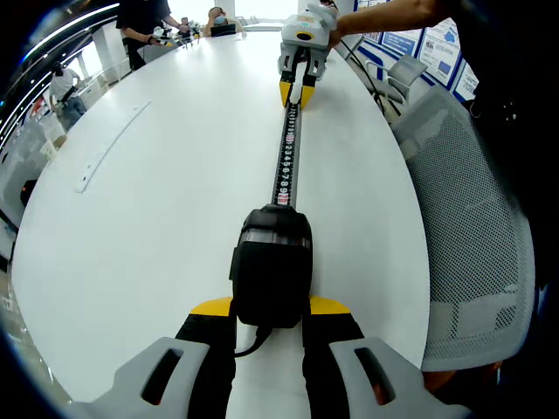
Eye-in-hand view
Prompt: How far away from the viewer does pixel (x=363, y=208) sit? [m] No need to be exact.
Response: 0.22

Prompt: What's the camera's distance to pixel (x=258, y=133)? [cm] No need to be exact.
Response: 27

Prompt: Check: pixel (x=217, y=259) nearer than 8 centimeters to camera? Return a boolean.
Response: false

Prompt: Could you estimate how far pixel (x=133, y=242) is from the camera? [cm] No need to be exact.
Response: 18

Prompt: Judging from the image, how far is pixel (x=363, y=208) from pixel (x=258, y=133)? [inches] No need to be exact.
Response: 8

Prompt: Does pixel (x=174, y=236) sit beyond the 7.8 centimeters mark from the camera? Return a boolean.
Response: true

